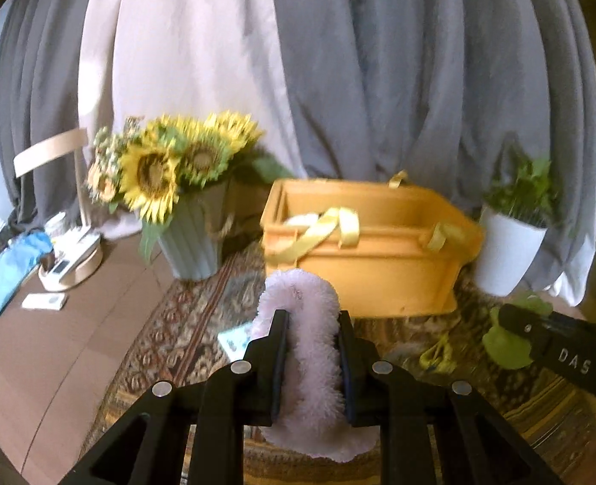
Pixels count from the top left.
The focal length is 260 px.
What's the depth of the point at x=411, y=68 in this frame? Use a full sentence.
The point at x=411, y=68 lies at roughly 0.380 metres from the camera.
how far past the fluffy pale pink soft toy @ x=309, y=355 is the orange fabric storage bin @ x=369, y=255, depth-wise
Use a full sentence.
The orange fabric storage bin @ x=369, y=255 is farther from the camera than the fluffy pale pink soft toy @ x=309, y=355 by 0.216 metres.
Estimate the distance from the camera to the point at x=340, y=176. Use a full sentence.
From where the picture was taken, the point at x=340, y=176 is about 0.510 metres away.
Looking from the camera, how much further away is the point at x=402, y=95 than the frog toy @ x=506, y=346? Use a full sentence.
The difference in camera distance, the point at x=402, y=95 minus the frog toy @ x=506, y=346, is 0.269 metres.
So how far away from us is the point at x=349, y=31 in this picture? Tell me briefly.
The depth of the point at x=349, y=31 is 0.323 metres.
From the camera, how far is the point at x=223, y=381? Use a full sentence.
Along the camera's viewing axis, the point at x=223, y=381 is 0.067 metres out.
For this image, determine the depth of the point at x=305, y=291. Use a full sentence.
The point at x=305, y=291 appears at a camera distance of 0.124 metres.
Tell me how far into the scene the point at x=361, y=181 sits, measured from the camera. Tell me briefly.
The camera depth at the point at x=361, y=181 is 0.488 metres.
